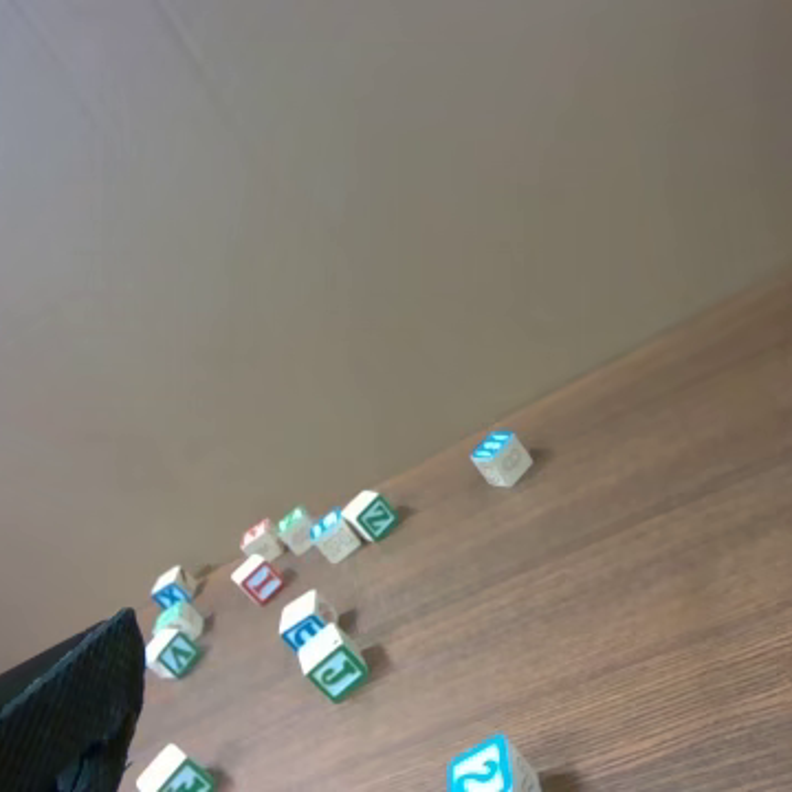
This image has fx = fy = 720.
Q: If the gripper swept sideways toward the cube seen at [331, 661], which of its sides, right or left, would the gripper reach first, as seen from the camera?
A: right
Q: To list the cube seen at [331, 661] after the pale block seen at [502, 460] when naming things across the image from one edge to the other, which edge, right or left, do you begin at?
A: right
